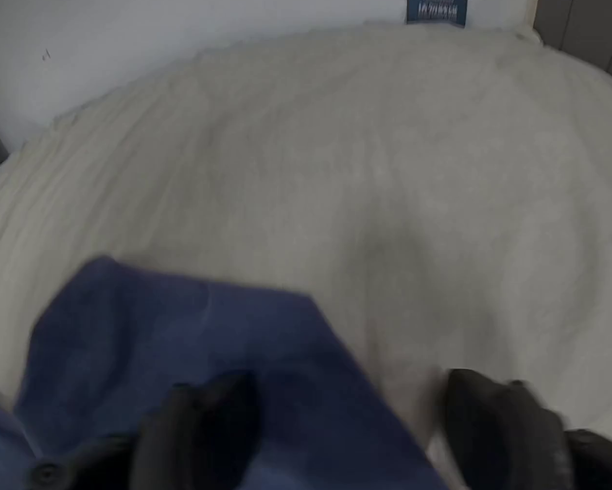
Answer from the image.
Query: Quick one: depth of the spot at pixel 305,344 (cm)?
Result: About 12.0 cm from the camera.
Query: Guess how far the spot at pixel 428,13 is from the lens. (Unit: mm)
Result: That's 535 mm.
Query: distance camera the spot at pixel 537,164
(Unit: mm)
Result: Its depth is about 147 mm.
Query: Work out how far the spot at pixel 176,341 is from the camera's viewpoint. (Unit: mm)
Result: The spot at pixel 176,341 sits about 136 mm away.
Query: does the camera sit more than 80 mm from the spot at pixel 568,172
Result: yes
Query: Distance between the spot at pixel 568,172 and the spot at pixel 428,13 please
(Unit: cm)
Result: approx 72.4 cm
